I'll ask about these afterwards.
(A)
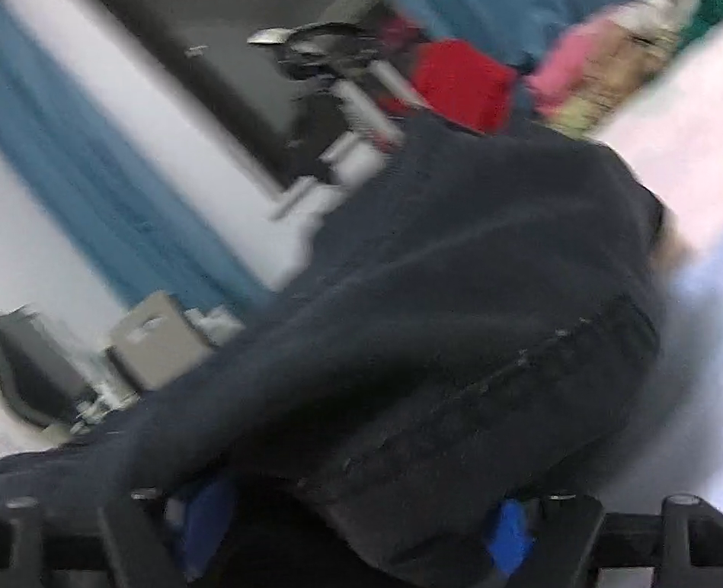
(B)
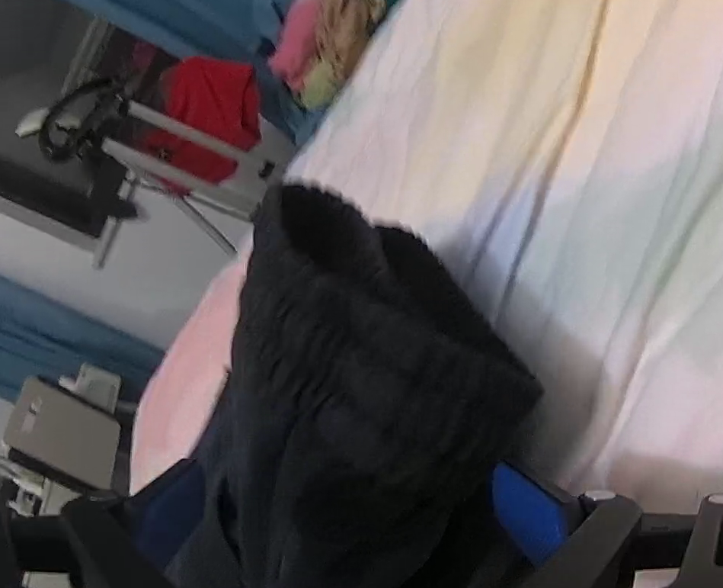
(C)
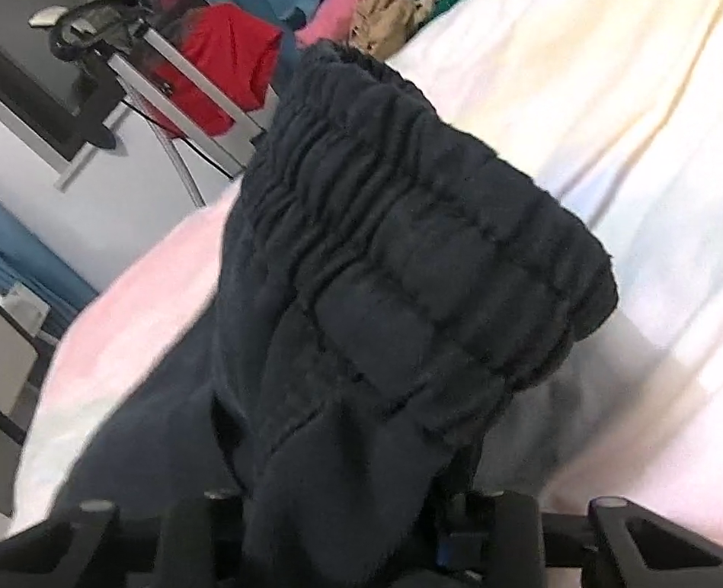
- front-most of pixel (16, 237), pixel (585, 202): pixel (585, 202)
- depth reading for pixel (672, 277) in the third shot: 0.19m
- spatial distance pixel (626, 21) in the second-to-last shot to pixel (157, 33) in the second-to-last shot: 1.55m
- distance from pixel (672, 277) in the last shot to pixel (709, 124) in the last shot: 0.09m
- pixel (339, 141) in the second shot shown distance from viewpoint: 0.56m
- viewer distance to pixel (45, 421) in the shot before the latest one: 1.57m
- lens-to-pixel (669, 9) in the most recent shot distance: 0.30m
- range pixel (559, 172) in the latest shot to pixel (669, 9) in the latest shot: 0.16m
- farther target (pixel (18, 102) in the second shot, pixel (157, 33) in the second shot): pixel (18, 102) in the second shot
